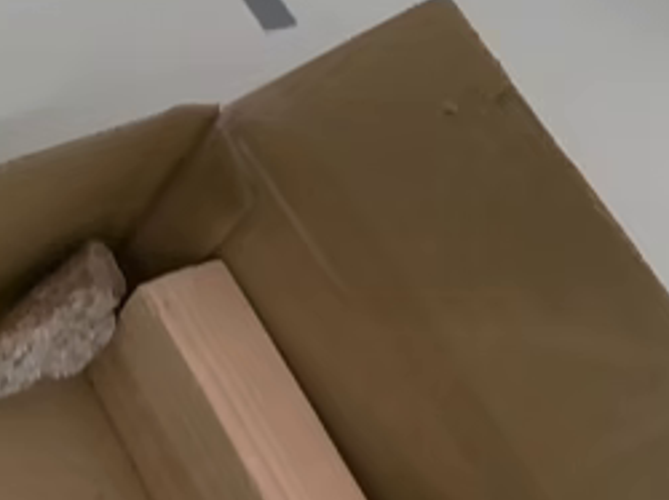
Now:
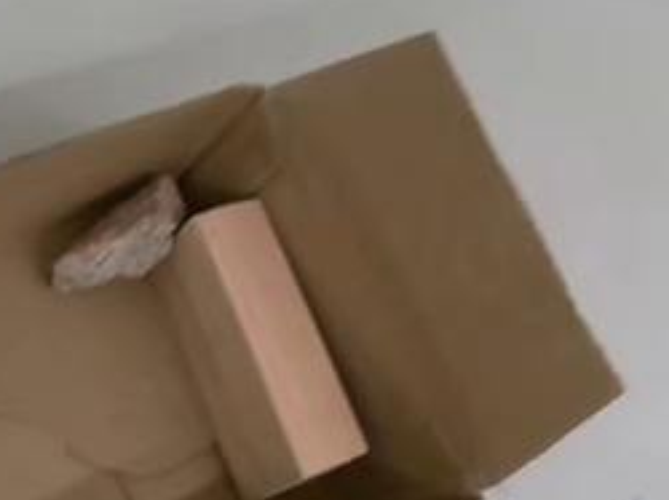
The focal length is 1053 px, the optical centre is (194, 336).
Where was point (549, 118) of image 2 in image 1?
hidden
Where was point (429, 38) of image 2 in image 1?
[440, 1]
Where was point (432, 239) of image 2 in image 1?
[473, 272]
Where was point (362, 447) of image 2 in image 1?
out of view
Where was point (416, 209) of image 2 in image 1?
[446, 235]
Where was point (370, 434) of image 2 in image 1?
out of view
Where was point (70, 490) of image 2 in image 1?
out of view
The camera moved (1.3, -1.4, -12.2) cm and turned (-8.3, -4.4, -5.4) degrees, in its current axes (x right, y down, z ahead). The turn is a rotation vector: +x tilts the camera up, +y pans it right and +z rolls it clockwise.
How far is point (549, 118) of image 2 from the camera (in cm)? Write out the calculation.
Match in image 1: hidden, so can't triangulate
Depth ~ 66.1 cm
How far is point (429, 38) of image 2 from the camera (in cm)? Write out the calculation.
Match in image 1: (440, 1)
Lens distortion: small
With the camera's turn undone = (440, 1) rotated by (8.3, 4.4, 5.4) degrees = (585, -155)
Shift in y = -155 - 38 = -193 px
Pixels from centre = -155 - 336 = -491 px
Depth = (focal length * move down - pixels from centre * move ahead) / shift = (1053 * (-1.4) - (-491) * (-12.2)) / (-193) = (-1474.2 - 5990.2) / (-193) = -7464.4 / (-193) = 38.7 cm
